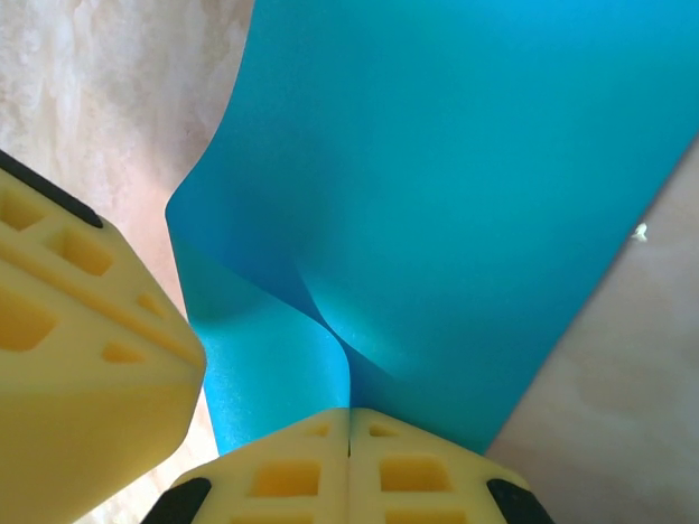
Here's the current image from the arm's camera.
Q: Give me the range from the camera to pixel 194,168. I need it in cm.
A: 12.2 cm or so.
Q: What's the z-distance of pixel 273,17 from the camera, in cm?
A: Estimated at 10.0 cm.
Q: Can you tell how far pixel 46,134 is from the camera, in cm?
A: The depth is 20.4 cm.
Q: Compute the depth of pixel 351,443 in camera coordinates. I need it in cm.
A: Pixel 351,443 sits about 7.4 cm away.
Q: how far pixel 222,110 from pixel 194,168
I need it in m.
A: 0.018 m
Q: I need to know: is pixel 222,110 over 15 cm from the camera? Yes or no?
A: No
